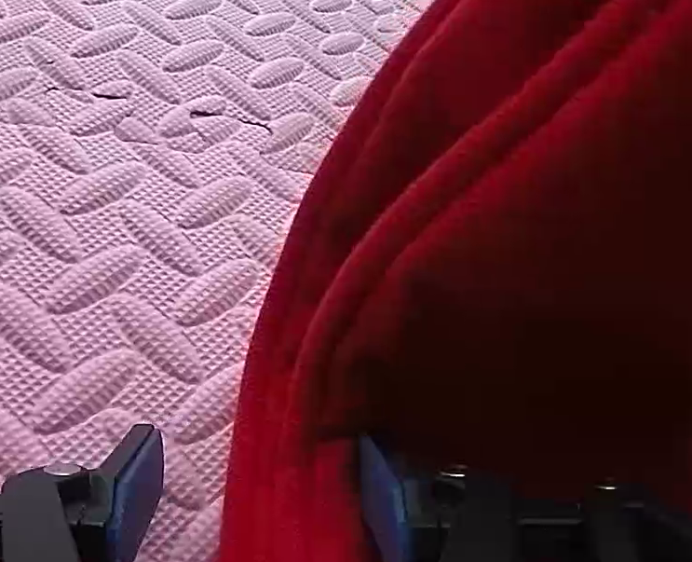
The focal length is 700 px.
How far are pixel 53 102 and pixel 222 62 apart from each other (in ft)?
0.26

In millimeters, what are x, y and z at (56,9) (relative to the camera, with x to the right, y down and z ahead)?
(-119, -115, 256)

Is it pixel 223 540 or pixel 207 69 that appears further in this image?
pixel 207 69

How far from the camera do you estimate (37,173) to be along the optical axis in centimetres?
20.9

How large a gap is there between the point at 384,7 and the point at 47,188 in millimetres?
239

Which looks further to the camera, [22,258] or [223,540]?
[22,258]

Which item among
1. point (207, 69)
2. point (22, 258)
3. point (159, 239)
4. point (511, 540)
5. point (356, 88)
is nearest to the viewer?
point (511, 540)

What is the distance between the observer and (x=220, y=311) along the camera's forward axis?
0.21m

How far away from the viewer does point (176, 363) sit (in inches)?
7.55

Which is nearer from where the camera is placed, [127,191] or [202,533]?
[202,533]

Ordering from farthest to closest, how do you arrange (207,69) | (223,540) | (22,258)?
(207,69) → (22,258) → (223,540)

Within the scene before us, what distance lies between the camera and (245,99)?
272 mm

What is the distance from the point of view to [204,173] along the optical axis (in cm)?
24.0

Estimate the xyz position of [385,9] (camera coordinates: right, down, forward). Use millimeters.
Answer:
(25, -153, 372)

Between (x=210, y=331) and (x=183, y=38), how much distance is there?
143 mm

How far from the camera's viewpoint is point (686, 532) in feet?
0.27

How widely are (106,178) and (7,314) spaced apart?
63 millimetres

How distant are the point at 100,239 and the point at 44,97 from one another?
68 mm

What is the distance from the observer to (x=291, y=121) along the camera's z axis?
0.28 meters

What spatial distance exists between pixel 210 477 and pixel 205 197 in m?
0.10

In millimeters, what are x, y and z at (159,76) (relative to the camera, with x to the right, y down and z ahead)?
(-72, -81, 259)

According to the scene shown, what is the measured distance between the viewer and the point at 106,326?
0.19m

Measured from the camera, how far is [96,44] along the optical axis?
0.25 meters
